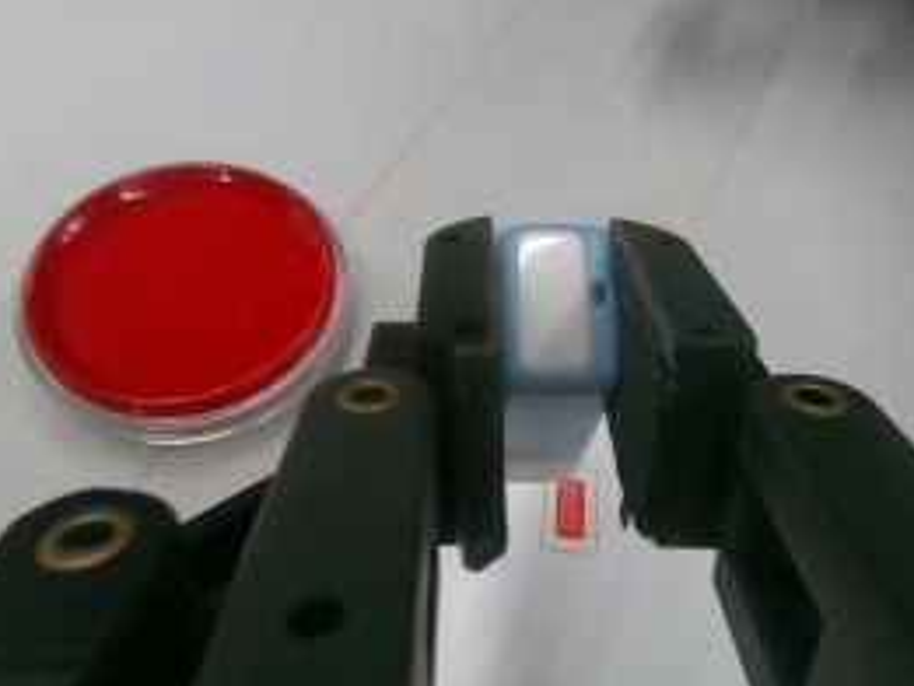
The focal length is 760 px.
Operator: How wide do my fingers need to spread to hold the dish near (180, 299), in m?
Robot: 0.073 m.
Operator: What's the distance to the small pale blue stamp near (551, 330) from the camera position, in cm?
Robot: 10.3 cm.
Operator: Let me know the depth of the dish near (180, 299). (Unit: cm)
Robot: 19.0 cm.
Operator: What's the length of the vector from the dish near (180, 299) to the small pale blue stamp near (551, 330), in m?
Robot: 0.123 m.
